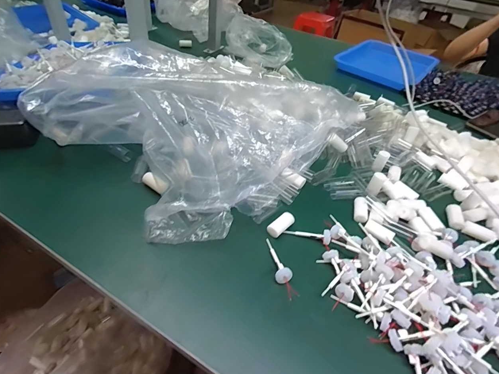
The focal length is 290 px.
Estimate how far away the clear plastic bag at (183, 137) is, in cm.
46.5
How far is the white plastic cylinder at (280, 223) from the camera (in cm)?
42.7
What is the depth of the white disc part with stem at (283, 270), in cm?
37.5
